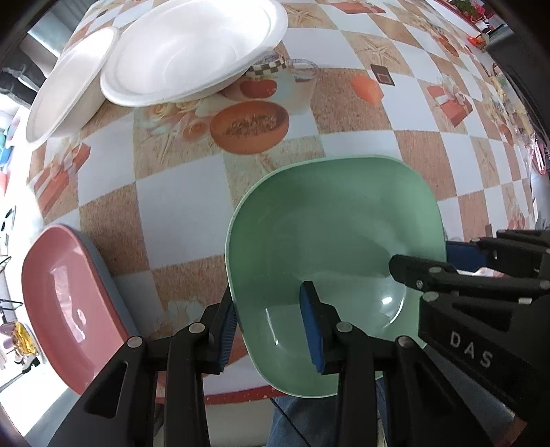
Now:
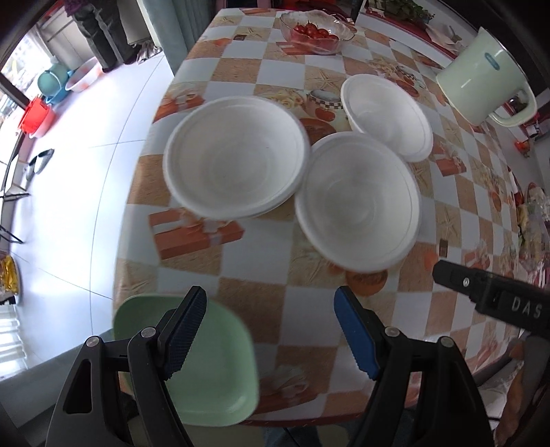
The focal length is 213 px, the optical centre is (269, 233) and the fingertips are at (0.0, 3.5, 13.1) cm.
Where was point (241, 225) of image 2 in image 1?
[88, 144]
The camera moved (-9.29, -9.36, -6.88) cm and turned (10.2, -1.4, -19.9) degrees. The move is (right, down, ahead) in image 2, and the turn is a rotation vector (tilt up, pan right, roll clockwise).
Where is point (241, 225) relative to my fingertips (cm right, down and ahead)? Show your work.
Match in image 1: (88, 144)
Lens distortion: too large to triangulate
Depth ≈ 20.8 cm
Right of the camera = (x - centre x) * depth / focal length = (241 - 269) * 20.8 / 213 = -2.7 cm
Down from the camera = (y - centre y) * depth / focal length = (225 - 233) * 20.8 / 213 = -0.8 cm
Offset = (right, down, depth) - fingertips = (-2.7, -0.8, 20.8) - (0.0, 3.5, 13.1) = (-2.7, -4.3, 7.7) cm
If I closed now, would that point be between the fingertips? no
